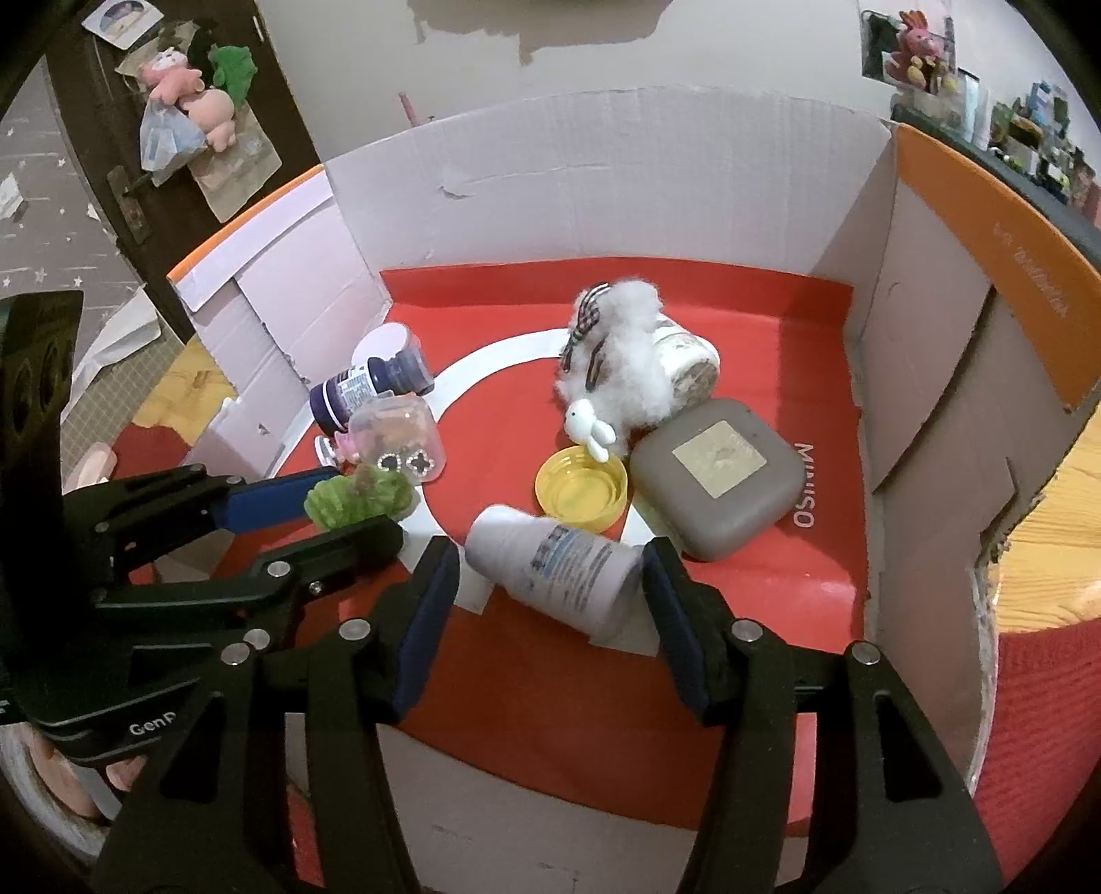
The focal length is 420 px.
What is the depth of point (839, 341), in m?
0.158
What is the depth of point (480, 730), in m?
0.101
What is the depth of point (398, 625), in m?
0.078
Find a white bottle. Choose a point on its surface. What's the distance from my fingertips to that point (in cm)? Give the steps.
Where the fingertips would meet: pixel (552, 555), depth ~ 12.9 cm
White bottle: pixel (561, 567), depth ~ 9.9 cm
Ahead = object depth - fingertip depth = 9.9 - 12.9 = -3.0 cm
Right of the fingertips ~ 0.2 cm
Down from the fingertips ~ -0.5 cm
Total distance = sqrt(ahead**2 + right**2 + down**2) = sqrt((-3.0)**2 + 0.2**2 + (-0.5)**2) = 3.0 cm
